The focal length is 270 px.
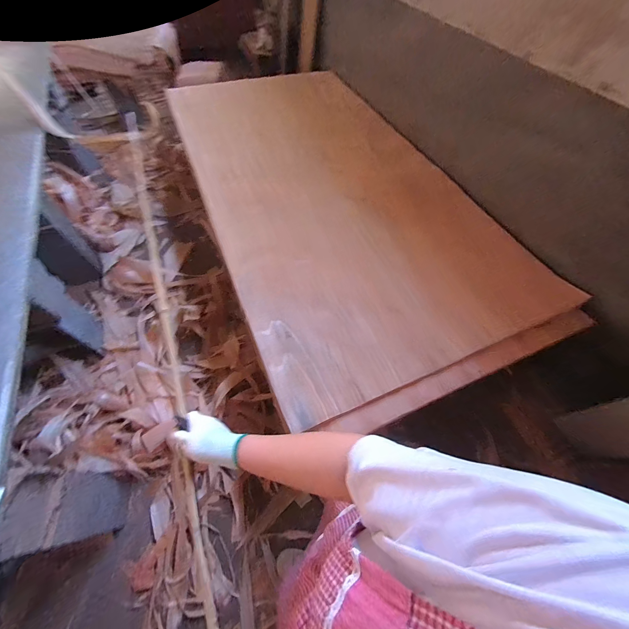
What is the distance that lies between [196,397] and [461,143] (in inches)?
76.62

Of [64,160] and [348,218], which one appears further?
[64,160]

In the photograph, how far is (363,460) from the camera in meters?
0.301

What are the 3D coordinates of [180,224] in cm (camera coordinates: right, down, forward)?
(-103.2, -69.4, 210.5)

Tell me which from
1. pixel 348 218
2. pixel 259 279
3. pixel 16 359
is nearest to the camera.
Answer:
pixel 16 359

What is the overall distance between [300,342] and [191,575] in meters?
1.028

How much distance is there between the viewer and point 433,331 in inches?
41.63

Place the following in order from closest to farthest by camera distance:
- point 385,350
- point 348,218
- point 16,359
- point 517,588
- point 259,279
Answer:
point 517,588
point 16,359
point 385,350
point 259,279
point 348,218

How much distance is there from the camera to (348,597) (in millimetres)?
226

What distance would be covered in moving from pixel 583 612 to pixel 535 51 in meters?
1.842

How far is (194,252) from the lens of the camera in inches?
75.75

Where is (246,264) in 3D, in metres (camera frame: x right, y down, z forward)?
(-0.287, -0.212, 1.161)

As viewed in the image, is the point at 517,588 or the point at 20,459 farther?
the point at 20,459

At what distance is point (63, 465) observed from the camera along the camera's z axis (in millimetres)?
978

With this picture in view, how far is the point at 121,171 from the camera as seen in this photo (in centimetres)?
216.6

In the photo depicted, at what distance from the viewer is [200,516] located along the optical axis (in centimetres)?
115.9

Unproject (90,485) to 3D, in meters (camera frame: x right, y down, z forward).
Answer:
(-0.822, 0.628, 1.006)

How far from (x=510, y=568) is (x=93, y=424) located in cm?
139.2

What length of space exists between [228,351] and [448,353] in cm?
102.2

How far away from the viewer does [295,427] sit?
850mm

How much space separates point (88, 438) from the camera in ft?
3.336

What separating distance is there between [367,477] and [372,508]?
1.03 inches

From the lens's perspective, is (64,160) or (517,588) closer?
(517,588)
